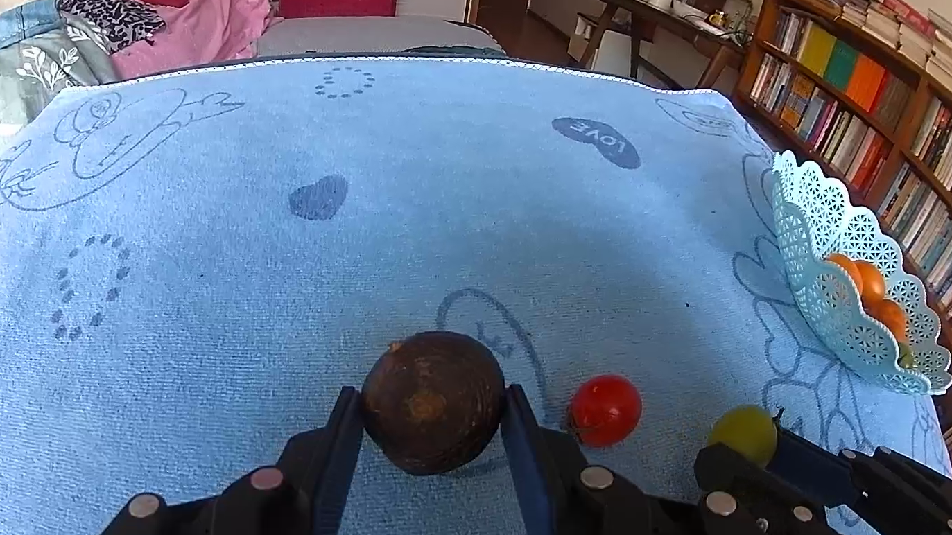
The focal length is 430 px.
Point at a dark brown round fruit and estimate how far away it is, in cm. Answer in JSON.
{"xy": [434, 391], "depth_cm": 10.9}
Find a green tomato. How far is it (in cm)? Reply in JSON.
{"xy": [746, 429], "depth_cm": 11.2}
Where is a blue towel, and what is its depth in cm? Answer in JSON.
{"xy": [160, 291], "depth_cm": 16.3}
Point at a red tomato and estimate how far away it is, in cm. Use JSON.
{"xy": [603, 413], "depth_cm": 13.5}
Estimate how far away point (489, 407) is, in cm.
11.1
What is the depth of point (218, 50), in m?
1.157
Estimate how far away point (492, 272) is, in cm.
19.6
